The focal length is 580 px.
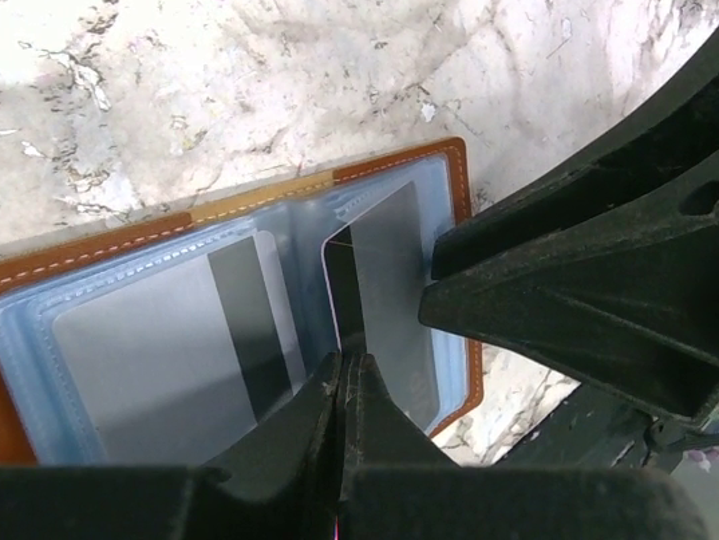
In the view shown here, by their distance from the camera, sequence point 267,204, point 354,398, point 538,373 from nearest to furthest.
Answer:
point 354,398 < point 267,204 < point 538,373

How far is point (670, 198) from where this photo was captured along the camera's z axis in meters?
0.127

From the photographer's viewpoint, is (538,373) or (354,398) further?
(538,373)

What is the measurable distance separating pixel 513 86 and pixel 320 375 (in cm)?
14.1

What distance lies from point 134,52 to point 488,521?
0.128 m

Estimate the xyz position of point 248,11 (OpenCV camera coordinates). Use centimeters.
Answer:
(-2.7, -6.3, 14.4)

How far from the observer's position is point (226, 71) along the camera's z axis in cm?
14.3

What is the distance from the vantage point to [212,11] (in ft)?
0.454

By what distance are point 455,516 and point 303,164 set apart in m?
0.138

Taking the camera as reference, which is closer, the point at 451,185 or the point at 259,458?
the point at 259,458

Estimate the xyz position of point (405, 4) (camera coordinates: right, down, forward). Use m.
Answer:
(0.014, -0.078, 0.174)

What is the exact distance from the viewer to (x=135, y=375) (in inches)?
5.16

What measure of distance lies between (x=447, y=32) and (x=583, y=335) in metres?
0.103

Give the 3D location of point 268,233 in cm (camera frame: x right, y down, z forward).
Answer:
(-2.3, -0.9, 15.1)

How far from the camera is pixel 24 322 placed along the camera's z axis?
116 mm

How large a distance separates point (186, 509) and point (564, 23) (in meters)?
0.238

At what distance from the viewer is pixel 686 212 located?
123 mm

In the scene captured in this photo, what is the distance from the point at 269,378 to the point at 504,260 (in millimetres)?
70

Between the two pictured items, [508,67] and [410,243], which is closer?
[410,243]

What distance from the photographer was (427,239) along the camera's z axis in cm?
18.6

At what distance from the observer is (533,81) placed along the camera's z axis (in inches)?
8.62

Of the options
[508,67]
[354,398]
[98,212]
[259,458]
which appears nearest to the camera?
[259,458]

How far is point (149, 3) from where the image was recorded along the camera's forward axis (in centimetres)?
12.9
